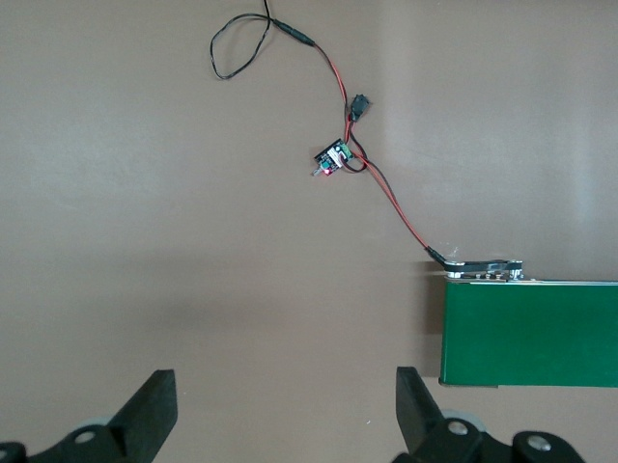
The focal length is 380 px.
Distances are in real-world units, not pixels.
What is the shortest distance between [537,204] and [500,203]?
57mm

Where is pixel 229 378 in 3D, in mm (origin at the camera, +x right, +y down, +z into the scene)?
(-135, 232, 606)

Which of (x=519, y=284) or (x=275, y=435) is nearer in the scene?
(x=519, y=284)

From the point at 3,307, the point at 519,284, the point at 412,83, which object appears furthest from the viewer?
the point at 3,307

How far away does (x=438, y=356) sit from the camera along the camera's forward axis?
600 millimetres

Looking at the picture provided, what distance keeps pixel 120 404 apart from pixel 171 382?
1.870 ft

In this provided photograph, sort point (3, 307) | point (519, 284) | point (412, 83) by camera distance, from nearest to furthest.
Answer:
point (519, 284), point (412, 83), point (3, 307)

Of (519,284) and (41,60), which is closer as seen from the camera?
(519,284)

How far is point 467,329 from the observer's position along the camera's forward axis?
52.5 centimetres

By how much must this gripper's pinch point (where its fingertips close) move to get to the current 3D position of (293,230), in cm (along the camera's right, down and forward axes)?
(-1.9, -7.1, 41.8)

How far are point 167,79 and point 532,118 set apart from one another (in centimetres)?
55.5

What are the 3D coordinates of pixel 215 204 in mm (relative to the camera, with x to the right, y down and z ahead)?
(-149, -49, 579)

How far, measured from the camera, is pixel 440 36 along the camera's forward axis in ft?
1.81

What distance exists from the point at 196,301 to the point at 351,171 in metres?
0.32

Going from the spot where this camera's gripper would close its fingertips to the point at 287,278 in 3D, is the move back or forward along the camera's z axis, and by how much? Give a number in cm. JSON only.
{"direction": "forward", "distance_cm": 42.5}

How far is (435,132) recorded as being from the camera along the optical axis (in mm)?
566

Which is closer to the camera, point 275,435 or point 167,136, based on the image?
point 167,136

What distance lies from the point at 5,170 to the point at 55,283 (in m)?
0.19

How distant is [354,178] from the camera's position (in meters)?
0.57

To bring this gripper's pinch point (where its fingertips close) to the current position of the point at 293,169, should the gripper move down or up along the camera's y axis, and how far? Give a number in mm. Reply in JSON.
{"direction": "up", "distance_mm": 164}

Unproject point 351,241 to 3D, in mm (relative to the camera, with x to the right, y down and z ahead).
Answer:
(60, 9, 583)

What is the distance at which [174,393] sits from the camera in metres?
0.16

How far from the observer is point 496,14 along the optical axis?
1.797 feet

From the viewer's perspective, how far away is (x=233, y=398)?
60.9cm

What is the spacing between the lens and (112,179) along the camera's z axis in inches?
22.71

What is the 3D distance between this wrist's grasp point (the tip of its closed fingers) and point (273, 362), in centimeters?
46.4

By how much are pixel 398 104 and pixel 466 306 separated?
0.31m
